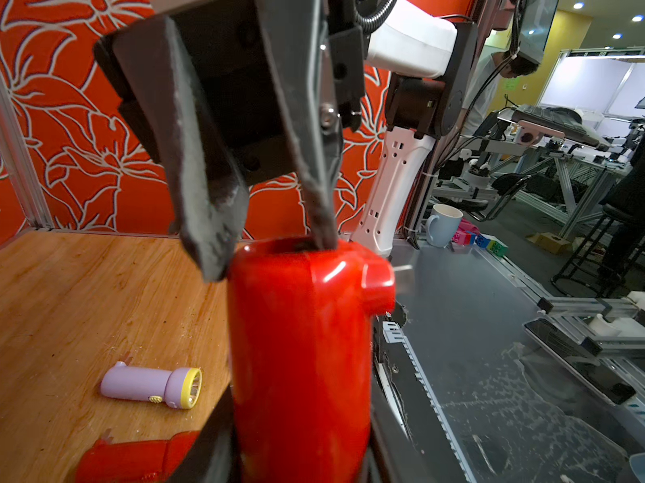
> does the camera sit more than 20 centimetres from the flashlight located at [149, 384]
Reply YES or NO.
YES.
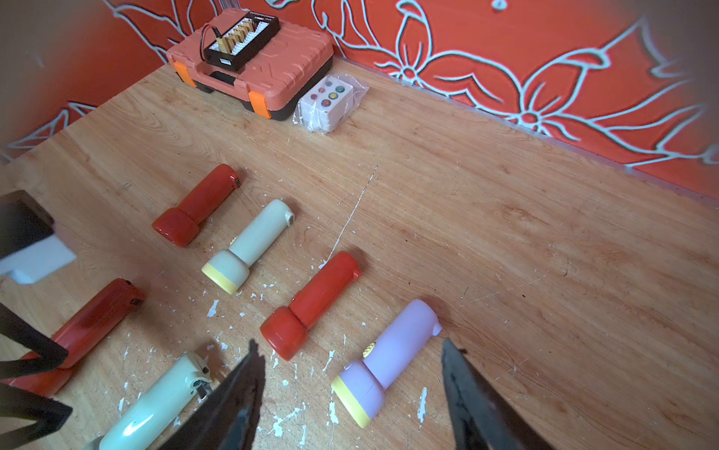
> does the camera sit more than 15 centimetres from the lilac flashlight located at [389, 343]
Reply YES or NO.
YES.
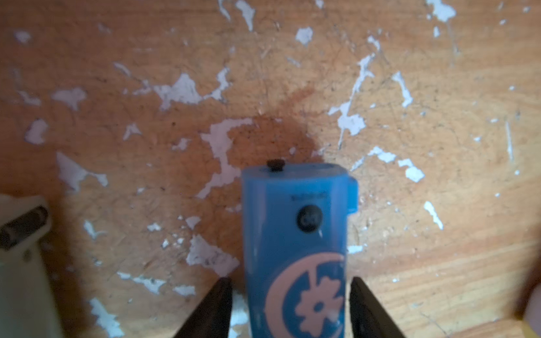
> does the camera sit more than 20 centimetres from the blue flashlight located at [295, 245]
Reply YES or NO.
NO.
